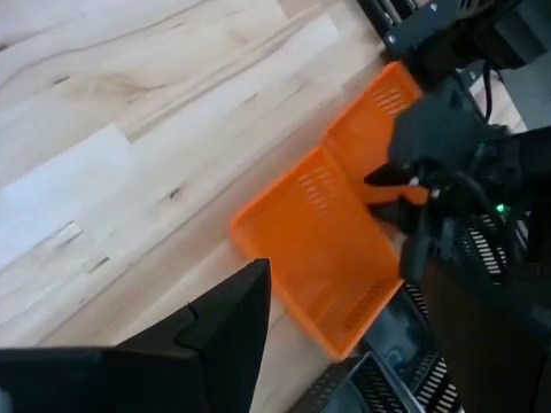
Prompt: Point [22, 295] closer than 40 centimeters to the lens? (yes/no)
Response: yes

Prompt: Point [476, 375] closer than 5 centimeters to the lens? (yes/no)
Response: no

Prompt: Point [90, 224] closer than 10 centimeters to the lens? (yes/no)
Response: no

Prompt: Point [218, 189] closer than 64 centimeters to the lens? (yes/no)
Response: yes

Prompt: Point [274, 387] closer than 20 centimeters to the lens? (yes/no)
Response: no

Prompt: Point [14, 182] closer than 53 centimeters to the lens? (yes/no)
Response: yes

